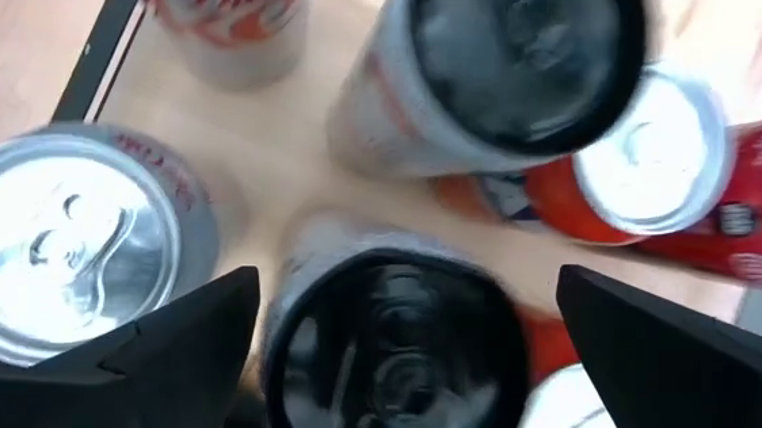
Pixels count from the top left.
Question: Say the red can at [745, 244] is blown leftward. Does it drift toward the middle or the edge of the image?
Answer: the middle

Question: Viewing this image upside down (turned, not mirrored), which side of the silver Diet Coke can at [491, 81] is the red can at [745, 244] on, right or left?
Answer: left

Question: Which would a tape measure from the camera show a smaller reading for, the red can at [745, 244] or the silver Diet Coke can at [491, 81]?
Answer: the silver Diet Coke can

